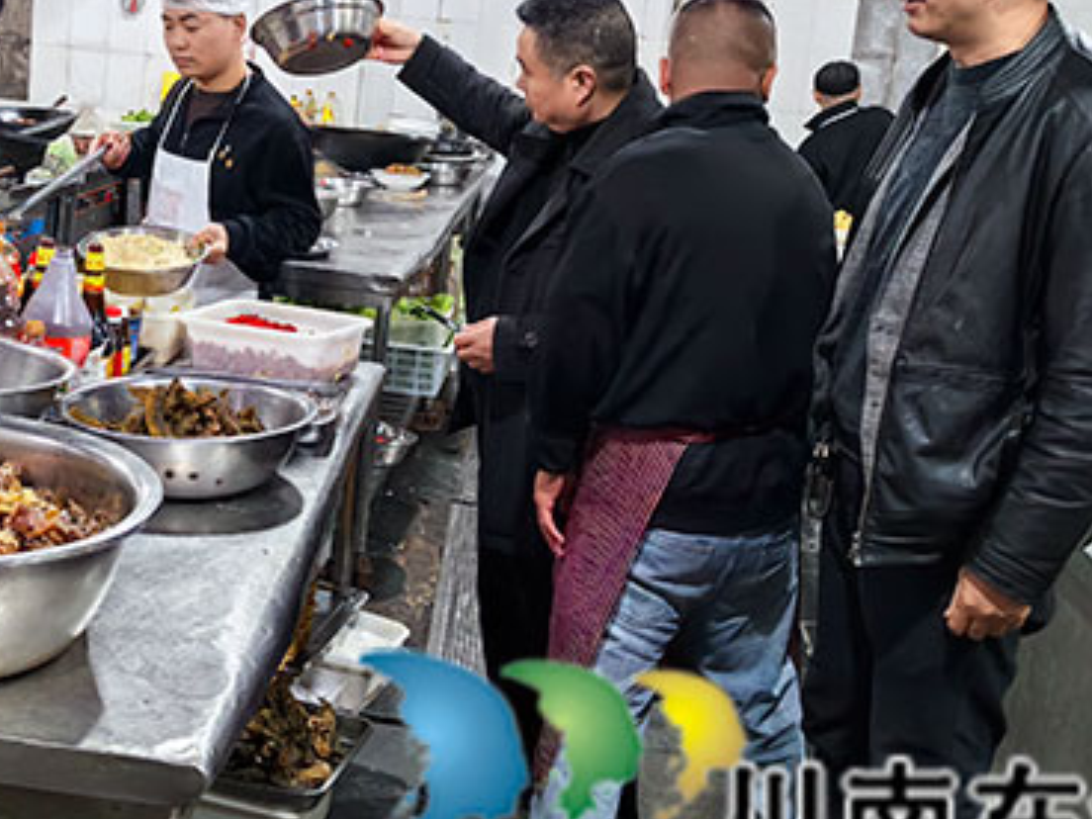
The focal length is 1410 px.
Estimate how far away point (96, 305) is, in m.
2.66
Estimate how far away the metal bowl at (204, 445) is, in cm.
192.0
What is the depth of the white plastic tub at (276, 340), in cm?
237.5
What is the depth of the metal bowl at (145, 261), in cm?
255.1
